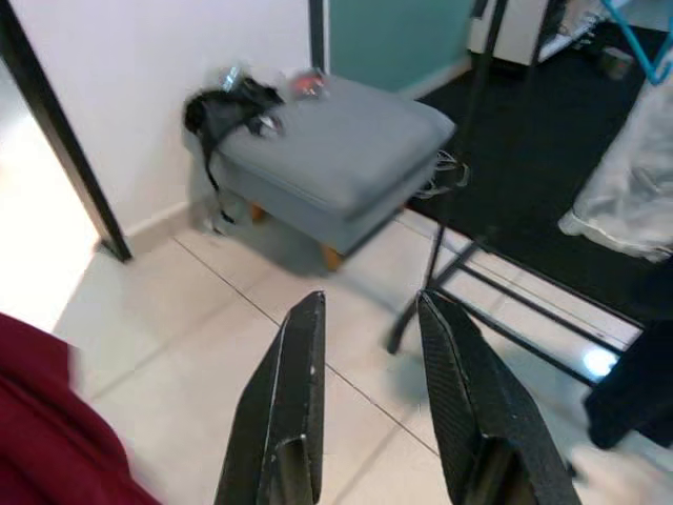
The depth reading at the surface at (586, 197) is 497 millimeters.
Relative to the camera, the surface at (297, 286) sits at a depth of 1195 millimeters.
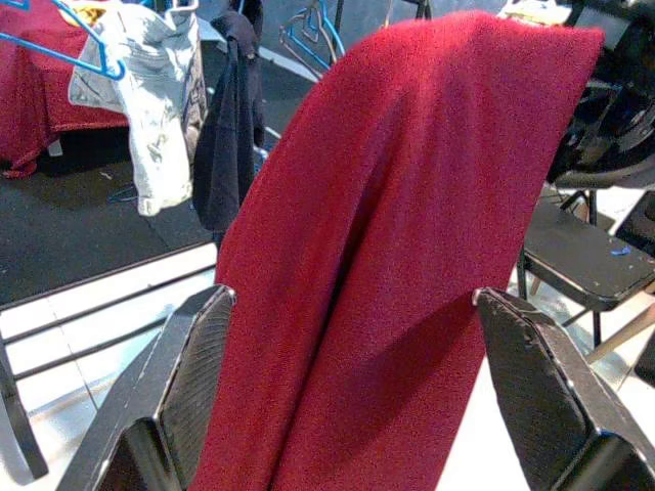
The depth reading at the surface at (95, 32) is 562 millimeters.
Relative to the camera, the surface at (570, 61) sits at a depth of 107 millimeters.
